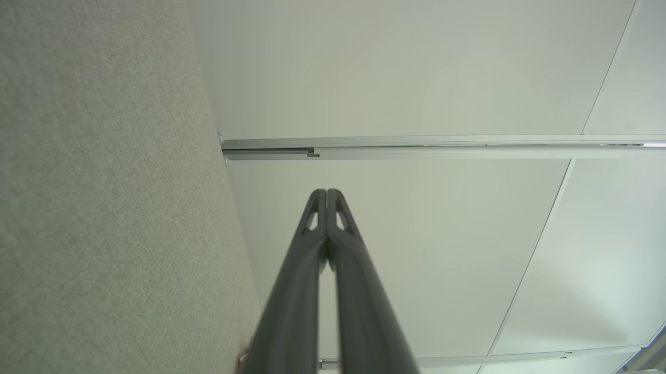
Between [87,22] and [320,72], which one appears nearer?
[87,22]

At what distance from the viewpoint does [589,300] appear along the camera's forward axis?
0.939 m

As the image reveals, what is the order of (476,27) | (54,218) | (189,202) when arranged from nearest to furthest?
(54,218)
(189,202)
(476,27)

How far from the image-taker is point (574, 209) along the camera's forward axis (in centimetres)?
77.3

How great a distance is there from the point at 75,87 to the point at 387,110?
0.610 metres

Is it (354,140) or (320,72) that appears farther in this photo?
(354,140)

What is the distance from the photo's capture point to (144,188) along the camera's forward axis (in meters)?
0.208

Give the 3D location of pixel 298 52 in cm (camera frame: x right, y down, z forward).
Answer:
(-7.8, -30.9, 61.4)

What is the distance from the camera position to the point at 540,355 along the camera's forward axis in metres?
1.086

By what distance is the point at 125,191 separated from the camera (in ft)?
0.623

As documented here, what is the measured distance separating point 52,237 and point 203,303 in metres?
0.185

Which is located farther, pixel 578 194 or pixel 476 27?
pixel 578 194

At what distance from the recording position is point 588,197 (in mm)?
761

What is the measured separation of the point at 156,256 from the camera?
0.218 meters

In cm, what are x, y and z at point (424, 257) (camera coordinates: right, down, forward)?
(31.8, 26.7, 87.0)

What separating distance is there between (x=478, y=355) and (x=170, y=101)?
1.445 meters

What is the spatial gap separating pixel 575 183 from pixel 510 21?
0.521 m

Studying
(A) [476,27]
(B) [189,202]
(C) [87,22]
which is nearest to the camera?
(C) [87,22]

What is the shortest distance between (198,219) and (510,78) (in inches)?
29.36

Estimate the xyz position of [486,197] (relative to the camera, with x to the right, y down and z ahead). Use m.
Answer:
(0.468, 0.052, 0.768)

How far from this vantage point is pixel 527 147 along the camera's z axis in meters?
0.701

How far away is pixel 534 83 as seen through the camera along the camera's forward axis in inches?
24.62

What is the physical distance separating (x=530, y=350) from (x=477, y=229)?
2.483 feet
